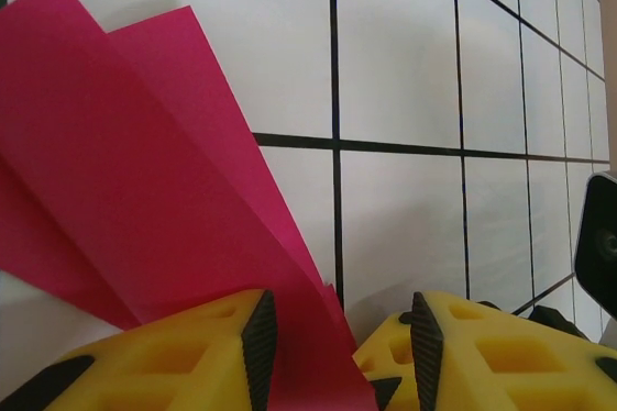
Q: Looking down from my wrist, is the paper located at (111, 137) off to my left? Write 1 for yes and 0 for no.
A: 1
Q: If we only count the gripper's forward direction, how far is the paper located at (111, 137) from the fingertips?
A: The paper located at (111, 137): 1.8 cm.
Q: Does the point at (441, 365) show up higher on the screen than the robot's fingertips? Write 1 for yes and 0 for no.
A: 0.
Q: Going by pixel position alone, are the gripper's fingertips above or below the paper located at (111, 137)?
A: In the image, the gripper's fingertips are below the paper located at (111, 137).
